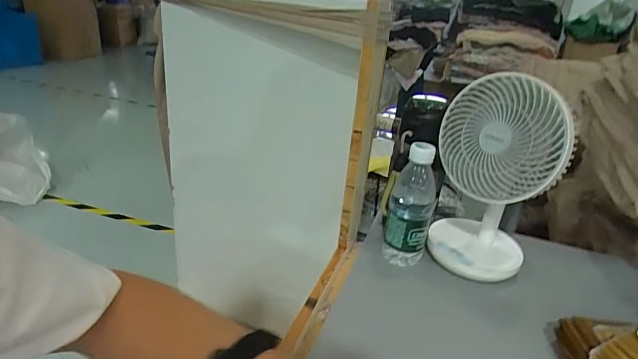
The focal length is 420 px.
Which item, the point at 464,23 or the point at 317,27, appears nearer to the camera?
the point at 317,27

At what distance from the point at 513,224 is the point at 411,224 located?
0.239 m

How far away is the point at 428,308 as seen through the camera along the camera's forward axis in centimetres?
53.6

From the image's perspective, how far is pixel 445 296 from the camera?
55.9 centimetres

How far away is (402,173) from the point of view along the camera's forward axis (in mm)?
599

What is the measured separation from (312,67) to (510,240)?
1.300 ft

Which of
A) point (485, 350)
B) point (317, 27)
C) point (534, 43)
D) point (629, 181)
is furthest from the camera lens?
point (534, 43)

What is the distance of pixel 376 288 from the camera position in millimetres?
561

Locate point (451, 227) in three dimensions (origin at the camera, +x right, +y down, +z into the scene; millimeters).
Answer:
(208, 74, 656)

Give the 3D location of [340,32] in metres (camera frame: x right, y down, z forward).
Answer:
(0.028, -0.192, 0.550)

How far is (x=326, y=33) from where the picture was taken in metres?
0.565

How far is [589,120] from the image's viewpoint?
0.782 metres

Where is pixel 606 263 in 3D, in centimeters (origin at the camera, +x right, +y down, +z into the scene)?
(45.8, 13.4, 66.8)

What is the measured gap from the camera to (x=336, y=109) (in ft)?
2.461

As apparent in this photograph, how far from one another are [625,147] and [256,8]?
1.921 feet

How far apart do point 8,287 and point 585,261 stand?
2.397ft

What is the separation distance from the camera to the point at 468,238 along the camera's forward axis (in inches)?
25.09

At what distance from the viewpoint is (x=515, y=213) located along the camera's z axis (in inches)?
27.67

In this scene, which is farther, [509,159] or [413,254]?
[413,254]

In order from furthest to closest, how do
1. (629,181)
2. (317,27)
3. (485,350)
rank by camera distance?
(629,181) → (317,27) → (485,350)

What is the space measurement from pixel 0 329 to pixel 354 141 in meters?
0.414

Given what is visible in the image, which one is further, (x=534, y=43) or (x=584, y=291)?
(x=534, y=43)

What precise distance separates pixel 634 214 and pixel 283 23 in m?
0.551
